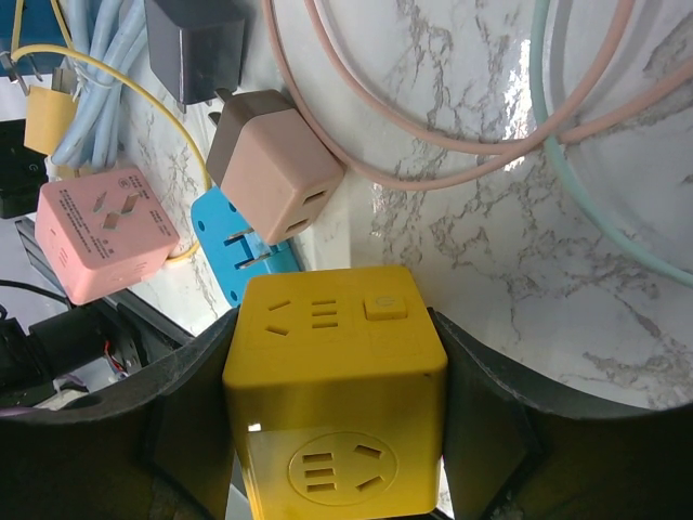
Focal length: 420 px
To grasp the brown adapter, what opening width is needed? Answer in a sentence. Width-wise, the brown adapter comes in at 2.1 in.
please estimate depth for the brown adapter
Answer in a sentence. Looking through the camera, the brown adapter is about 5.8 in away.
